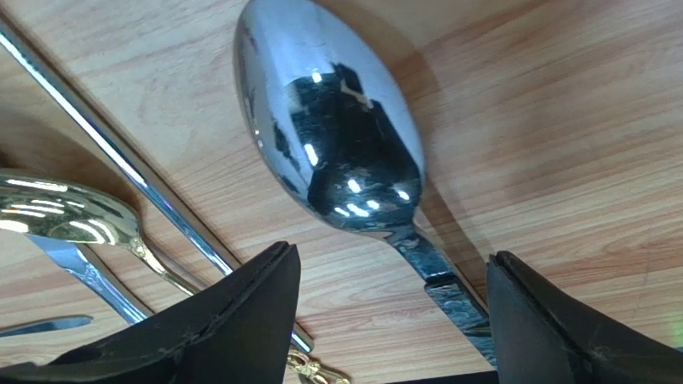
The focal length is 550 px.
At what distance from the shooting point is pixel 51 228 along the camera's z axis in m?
0.179

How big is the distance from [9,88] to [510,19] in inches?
5.22

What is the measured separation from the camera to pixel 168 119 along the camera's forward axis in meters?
0.155

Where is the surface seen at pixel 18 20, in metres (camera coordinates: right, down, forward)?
(-0.077, -0.041, 0.138)

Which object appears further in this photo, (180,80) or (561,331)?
(180,80)

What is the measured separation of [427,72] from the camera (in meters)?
0.129

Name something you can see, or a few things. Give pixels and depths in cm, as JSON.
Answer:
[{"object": "silver spoon", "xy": [330, 131], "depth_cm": 12.4}]

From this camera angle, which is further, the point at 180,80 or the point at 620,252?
the point at 620,252

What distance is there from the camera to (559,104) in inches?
5.10

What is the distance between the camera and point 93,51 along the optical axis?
141 mm

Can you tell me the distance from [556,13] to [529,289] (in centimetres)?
5.9

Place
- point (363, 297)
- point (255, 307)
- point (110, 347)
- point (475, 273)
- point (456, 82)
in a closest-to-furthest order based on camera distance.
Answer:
point (110, 347)
point (255, 307)
point (456, 82)
point (475, 273)
point (363, 297)

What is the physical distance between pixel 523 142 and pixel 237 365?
0.090 m

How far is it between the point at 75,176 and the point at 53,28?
57 mm

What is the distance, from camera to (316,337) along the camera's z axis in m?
0.239

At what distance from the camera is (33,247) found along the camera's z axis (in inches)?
8.48

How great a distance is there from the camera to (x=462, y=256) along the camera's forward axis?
18.1 cm

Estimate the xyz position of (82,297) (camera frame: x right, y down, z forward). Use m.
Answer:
(-0.108, 0.045, 0.240)
